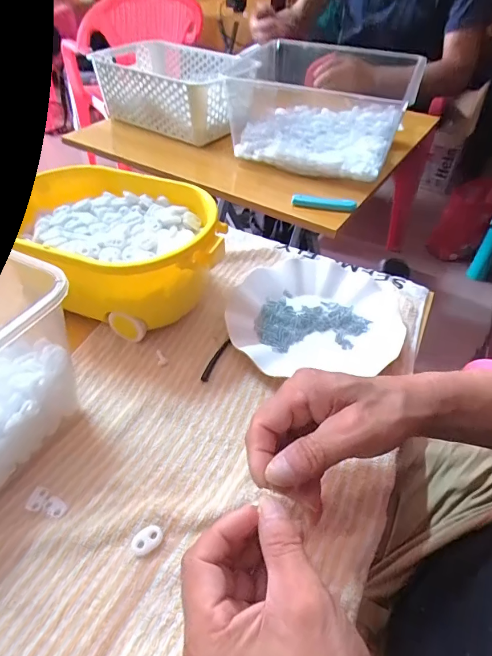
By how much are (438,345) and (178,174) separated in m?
0.975

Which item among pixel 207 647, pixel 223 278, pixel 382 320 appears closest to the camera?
pixel 207 647

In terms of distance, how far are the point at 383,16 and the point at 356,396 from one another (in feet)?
4.386

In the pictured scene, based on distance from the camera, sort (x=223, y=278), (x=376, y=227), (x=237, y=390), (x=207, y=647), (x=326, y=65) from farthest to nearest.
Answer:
1. (x=376, y=227)
2. (x=326, y=65)
3. (x=223, y=278)
4. (x=237, y=390)
5. (x=207, y=647)

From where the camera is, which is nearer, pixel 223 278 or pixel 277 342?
pixel 277 342

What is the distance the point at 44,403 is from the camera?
1.005ft

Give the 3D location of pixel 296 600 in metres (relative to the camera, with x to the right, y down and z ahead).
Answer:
(0.024, 0.128, 0.189)

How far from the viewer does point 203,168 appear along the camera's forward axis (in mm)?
717

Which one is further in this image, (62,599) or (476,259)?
(476,259)

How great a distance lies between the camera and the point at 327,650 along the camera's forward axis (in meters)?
0.177

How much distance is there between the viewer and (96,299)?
1.291ft

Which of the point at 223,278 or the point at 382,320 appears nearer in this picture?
the point at 382,320

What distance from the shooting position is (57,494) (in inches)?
12.26

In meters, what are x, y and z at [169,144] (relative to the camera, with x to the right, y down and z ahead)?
(-0.146, -0.350, 0.779)

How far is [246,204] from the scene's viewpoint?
0.664 meters

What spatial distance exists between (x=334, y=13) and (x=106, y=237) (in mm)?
1235

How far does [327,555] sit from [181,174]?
0.617m

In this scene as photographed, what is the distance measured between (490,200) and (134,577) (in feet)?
5.036

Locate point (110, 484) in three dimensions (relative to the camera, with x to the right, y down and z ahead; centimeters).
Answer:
(-10.7, 12.4, 31.9)

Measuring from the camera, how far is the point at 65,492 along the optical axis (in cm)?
31.4

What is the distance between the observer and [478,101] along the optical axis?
163.4cm

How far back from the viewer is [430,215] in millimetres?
1450

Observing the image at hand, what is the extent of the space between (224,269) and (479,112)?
173.8 cm
